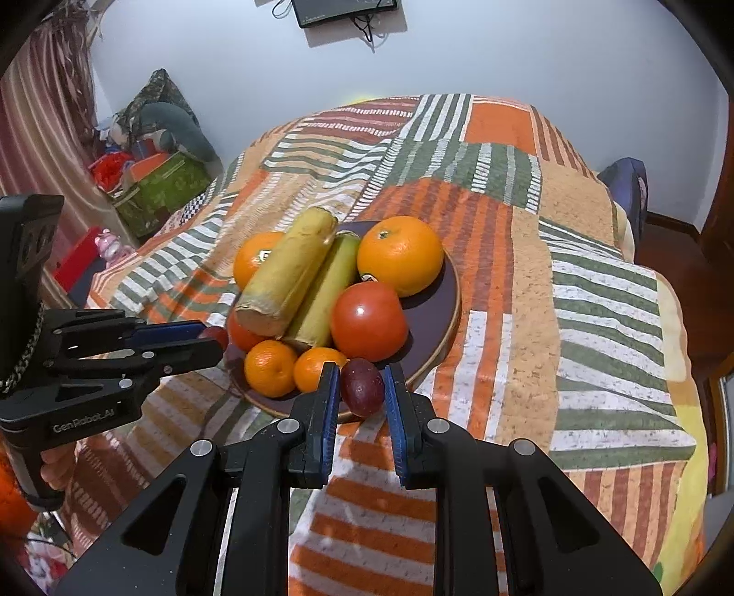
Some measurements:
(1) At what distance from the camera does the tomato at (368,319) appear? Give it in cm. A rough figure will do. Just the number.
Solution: 16
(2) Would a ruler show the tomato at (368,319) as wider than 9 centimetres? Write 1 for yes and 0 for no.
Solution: 0
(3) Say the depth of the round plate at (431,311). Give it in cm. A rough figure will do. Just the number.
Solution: 18
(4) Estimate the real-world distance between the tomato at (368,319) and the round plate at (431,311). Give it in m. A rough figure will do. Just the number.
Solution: 0.05
